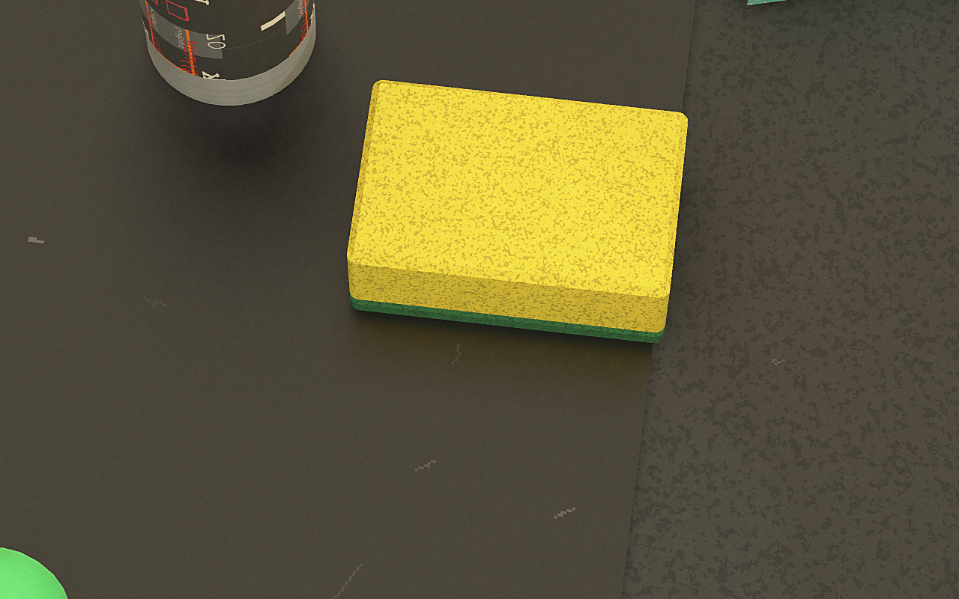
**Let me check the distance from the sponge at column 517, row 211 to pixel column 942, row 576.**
14.9 cm

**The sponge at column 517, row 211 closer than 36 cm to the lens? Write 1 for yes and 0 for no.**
0

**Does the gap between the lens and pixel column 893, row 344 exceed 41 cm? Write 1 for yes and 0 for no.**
1

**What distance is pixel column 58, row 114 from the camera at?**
91.2 cm

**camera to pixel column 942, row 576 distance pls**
85.6 cm

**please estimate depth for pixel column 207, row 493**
86.4 cm

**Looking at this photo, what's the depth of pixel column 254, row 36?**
88.1 cm

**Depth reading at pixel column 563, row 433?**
87.1 cm

